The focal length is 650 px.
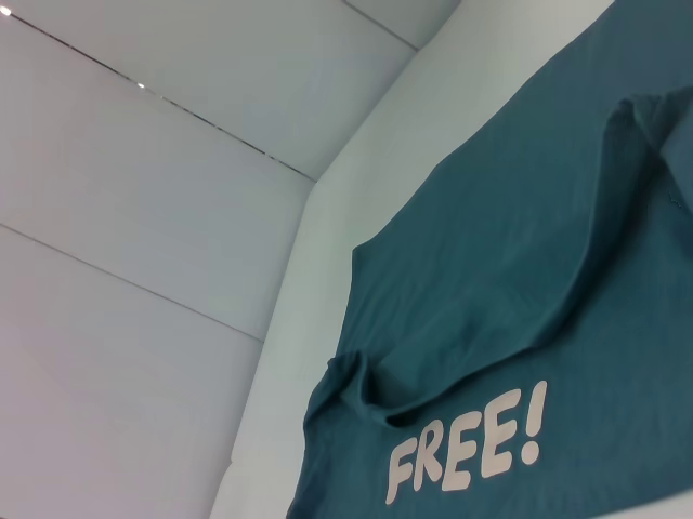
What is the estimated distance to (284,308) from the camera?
1108 mm

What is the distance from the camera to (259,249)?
3.996 feet

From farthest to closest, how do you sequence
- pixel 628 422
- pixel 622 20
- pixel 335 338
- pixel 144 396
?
pixel 144 396, pixel 335 338, pixel 622 20, pixel 628 422

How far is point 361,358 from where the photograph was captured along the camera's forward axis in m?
0.67

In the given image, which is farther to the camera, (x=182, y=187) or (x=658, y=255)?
(x=182, y=187)

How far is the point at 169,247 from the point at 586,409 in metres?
0.89

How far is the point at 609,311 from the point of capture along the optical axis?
375 millimetres

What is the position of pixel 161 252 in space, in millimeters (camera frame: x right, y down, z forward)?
(-324, -18, 1115)

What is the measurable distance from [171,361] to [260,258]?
26.6cm

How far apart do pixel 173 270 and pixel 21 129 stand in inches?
13.46

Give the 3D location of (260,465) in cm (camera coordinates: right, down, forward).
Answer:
(-11.7, 25.7, 83.3)

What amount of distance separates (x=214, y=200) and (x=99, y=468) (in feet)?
1.68

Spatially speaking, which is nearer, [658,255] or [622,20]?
[658,255]

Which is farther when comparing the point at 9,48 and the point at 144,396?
the point at 9,48

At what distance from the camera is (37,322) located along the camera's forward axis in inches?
38.00

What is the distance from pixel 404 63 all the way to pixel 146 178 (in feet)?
1.62

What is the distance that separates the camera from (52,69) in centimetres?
116.9

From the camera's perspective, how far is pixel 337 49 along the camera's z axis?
111.3cm

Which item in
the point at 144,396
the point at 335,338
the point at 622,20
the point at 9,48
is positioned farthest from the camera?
the point at 9,48

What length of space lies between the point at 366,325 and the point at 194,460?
42.2 centimetres

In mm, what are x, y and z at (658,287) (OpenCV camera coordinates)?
(160, 13, 345)

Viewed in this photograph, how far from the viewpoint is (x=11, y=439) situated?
87.8cm

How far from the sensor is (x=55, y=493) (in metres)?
0.87
